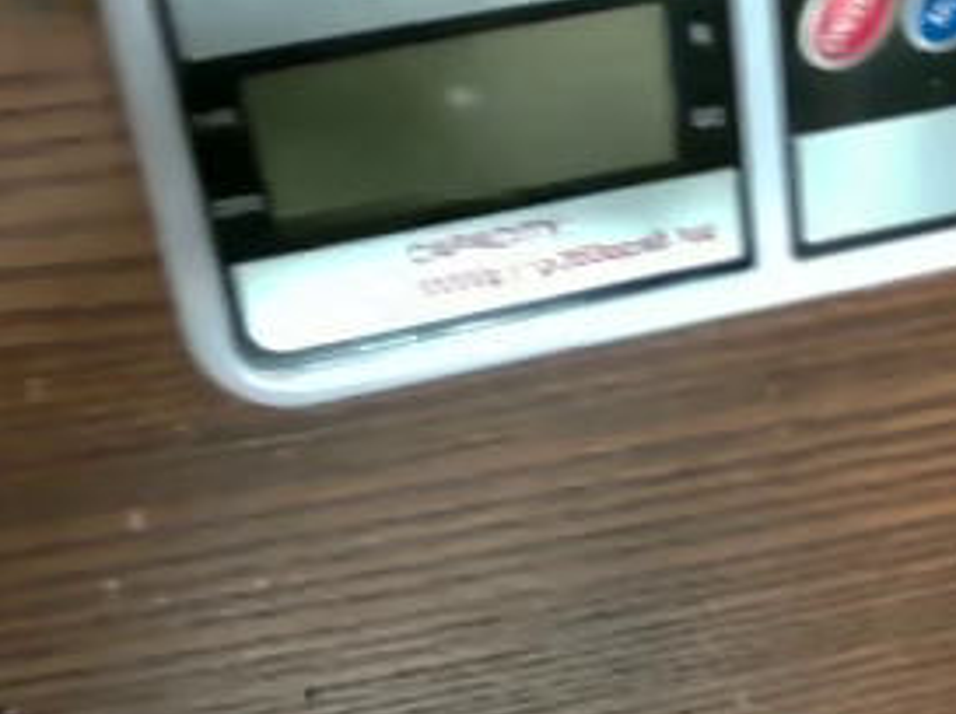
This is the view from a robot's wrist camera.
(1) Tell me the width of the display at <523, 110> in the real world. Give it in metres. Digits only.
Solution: 0.020
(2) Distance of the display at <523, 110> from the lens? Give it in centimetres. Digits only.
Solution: 14.1
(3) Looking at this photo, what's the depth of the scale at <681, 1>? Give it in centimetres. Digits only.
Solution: 14.1
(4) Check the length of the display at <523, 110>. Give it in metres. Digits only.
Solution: 0.052
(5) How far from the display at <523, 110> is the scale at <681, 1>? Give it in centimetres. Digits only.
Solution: 2.4
